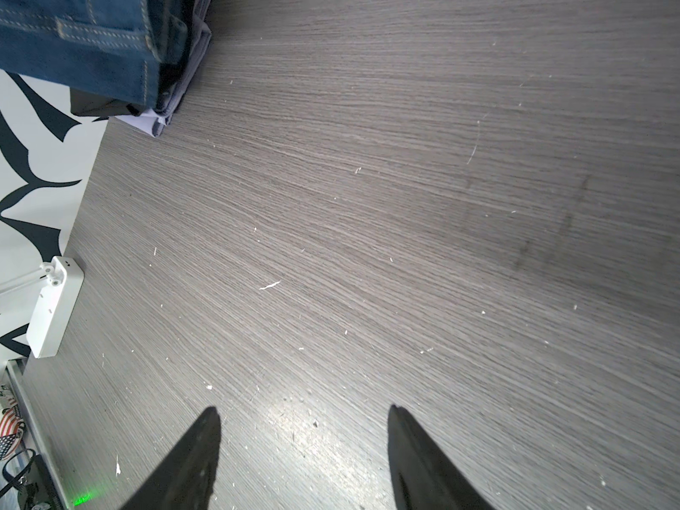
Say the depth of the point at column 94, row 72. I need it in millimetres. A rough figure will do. 284 mm
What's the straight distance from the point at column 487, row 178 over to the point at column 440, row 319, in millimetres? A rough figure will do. 95 mm
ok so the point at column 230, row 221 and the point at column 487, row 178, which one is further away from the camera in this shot the point at column 230, row 221
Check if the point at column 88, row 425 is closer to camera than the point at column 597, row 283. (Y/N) N
